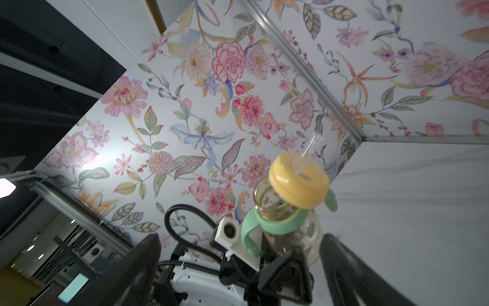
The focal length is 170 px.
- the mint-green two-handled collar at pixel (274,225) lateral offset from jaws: right: 37mm
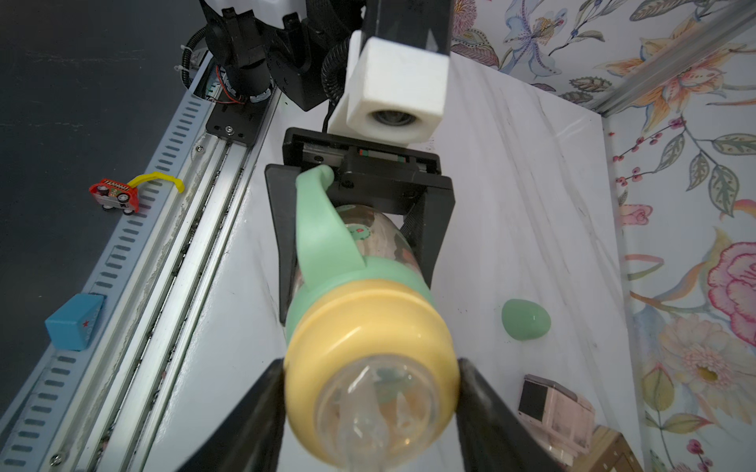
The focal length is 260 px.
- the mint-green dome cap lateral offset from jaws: right: 234mm
